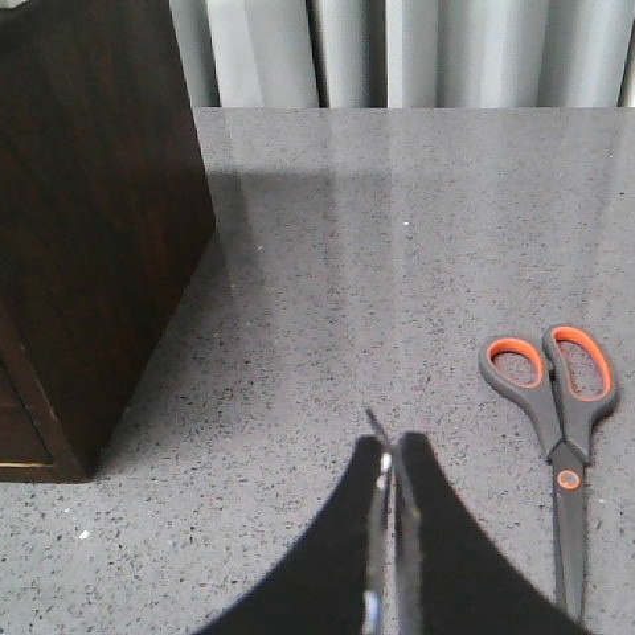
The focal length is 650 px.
* **the drawer seen at column 4, row 437 lateral side:** Left.
* **the drawer seen at column 4, row 437 camera range:** 0.310 m.
* **TCP lateral offset to the scissors seen at column 564, row 416:** Right: 0.094 m.
* **the scissors seen at column 564, row 416 distance along gripper axis:** 0.209 m.
